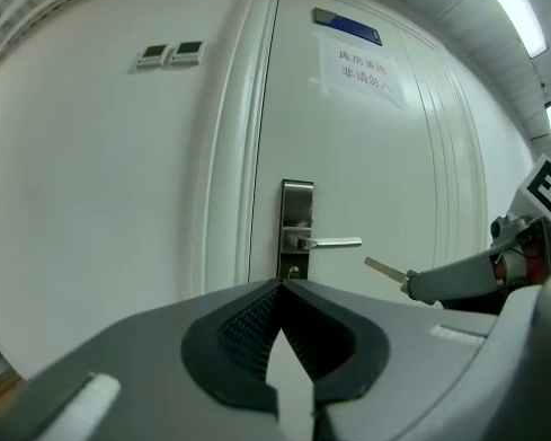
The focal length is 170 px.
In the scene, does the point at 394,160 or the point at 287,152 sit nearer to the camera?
the point at 287,152

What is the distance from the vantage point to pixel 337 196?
1.216ft

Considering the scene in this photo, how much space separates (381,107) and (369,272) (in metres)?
0.46

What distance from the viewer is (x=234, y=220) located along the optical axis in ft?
1.11

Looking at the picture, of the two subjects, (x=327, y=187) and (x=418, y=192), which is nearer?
(x=327, y=187)

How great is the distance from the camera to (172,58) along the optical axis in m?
0.29

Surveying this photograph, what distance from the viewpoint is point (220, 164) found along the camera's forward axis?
320mm

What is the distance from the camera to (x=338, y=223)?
37.4cm

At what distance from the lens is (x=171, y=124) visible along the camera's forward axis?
31.1 centimetres

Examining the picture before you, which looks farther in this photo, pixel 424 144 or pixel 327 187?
pixel 424 144

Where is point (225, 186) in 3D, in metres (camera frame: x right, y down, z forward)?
(-0.099, -0.066, 0.327)

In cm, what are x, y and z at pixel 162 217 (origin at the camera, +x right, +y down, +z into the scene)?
(-23.5, -0.2, 32.2)

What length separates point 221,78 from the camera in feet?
1.01

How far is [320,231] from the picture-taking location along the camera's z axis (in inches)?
14.55

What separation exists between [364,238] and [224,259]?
32.1 centimetres

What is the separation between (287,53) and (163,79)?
340 millimetres

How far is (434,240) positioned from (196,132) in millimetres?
724
